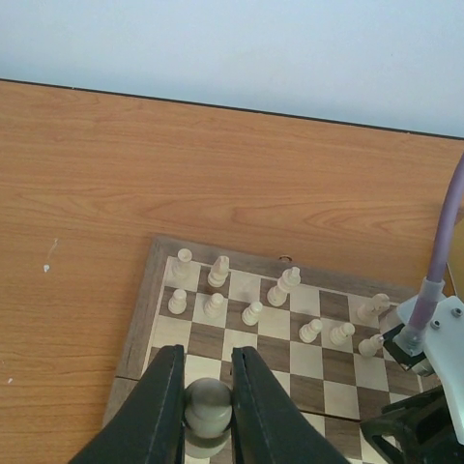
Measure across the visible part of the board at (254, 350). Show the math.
Real span ≈ 27.2 cm
Edges: (129, 328), (423, 382)
Span in the image = sqrt((423 - 129)^2 + (382 - 328)^2) = 299 px
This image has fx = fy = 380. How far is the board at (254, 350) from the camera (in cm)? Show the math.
Depth = focal length * real span / span in the image = 380 * 27.2 / 299 = 34.6 cm
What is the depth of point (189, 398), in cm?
8.7
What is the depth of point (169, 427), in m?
0.063
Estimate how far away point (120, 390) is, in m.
0.298
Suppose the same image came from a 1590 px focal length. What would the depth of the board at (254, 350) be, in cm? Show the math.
Depth = focal length * real span / span in the image = 1590 * 27.2 / 299 = 144.6 cm
